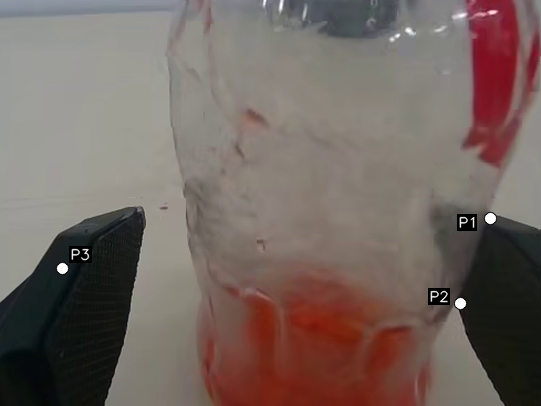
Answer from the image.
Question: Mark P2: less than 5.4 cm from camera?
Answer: No

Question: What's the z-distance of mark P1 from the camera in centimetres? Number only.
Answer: 8.9

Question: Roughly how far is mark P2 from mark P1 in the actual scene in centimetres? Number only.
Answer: 1.9

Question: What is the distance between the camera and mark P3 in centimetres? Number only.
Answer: 6.9

